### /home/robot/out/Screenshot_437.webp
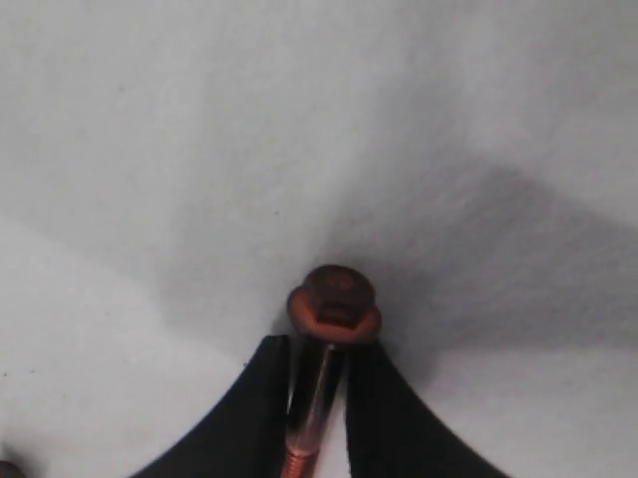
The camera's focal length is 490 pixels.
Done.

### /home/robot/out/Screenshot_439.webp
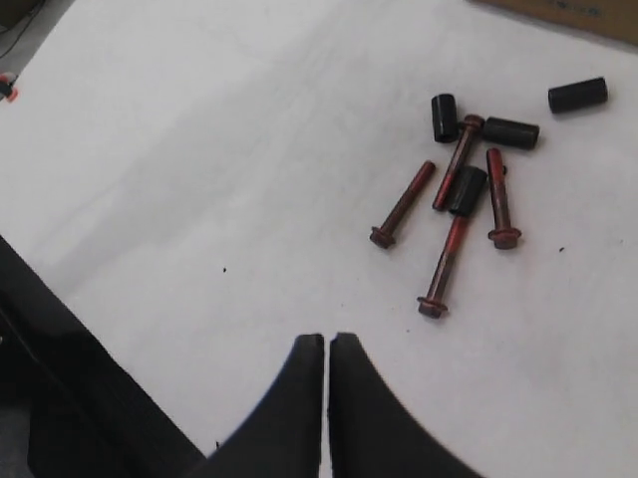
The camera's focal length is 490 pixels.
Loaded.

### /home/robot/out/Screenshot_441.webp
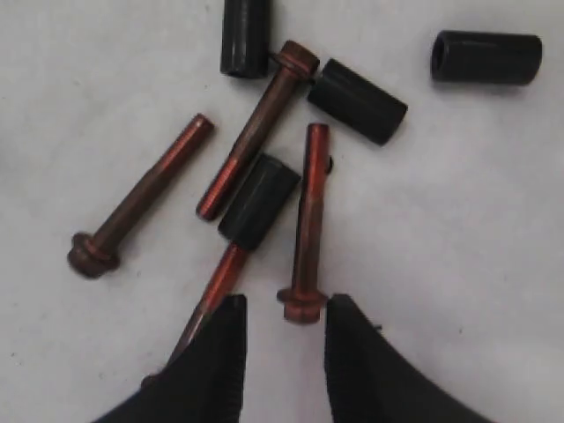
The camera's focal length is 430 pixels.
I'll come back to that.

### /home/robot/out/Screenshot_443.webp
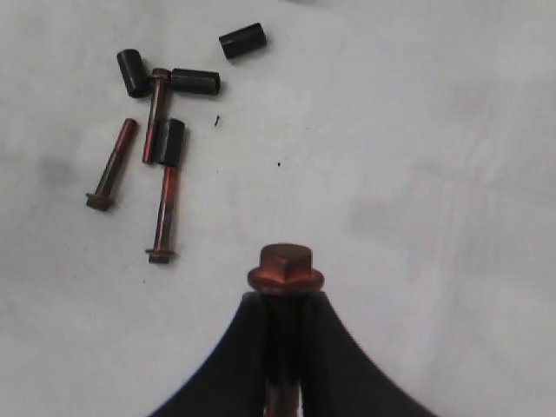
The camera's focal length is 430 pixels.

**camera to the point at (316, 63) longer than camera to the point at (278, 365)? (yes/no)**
yes

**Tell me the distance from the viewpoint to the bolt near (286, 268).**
101 mm

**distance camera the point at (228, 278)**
313 mm

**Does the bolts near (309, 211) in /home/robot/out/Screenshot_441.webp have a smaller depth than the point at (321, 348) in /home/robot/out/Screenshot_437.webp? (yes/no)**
no

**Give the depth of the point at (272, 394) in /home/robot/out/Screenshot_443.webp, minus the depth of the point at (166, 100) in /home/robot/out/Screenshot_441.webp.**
-65 mm

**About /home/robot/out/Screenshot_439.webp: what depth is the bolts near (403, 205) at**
354 mm

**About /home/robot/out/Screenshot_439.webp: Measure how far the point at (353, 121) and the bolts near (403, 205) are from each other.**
93 mm

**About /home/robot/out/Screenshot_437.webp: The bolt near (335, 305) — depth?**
99 mm

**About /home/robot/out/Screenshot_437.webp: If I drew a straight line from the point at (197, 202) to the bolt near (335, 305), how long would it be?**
45 mm

